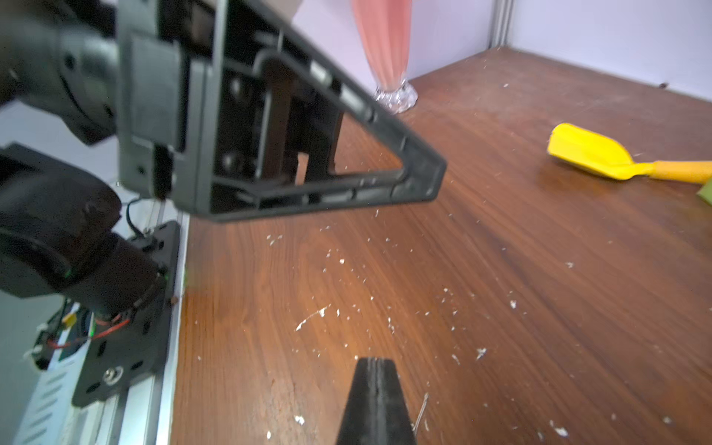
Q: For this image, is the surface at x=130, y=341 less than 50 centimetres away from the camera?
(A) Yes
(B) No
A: A
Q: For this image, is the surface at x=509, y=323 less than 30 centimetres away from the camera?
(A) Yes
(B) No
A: A
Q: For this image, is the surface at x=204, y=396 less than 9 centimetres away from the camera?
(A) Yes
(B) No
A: B
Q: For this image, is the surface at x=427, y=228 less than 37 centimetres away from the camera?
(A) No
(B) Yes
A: B
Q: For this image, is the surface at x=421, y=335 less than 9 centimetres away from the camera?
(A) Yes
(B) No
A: B
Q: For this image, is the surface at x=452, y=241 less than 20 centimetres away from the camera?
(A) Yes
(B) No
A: B
